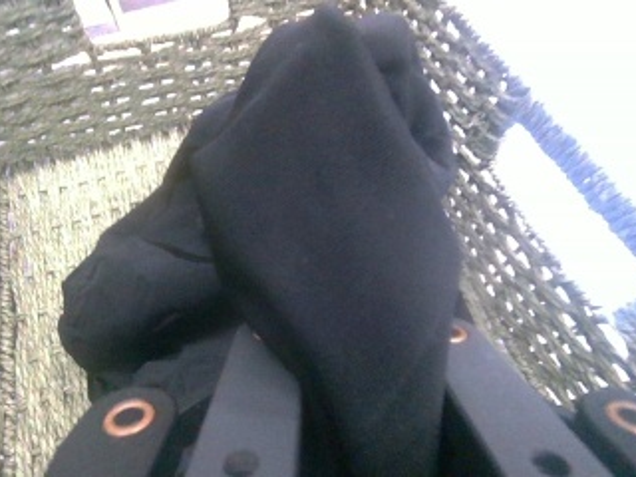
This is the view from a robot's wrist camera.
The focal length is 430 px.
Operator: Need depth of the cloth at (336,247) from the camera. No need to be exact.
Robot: About 7 centimetres.
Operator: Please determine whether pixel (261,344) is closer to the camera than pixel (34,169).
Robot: Yes.
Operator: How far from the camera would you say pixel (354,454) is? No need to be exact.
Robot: About 6 centimetres.
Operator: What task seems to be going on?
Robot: Picking up or handling dark fabric
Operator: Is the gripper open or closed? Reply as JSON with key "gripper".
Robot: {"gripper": "open"}
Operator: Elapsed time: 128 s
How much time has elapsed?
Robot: 128 s
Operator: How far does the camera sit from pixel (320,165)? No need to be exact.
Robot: About 7 centimetres.
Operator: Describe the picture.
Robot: A gripper with dark grey fingers is at a bunched-up piece of black fabric above a woven surface with a blue edge nearby.
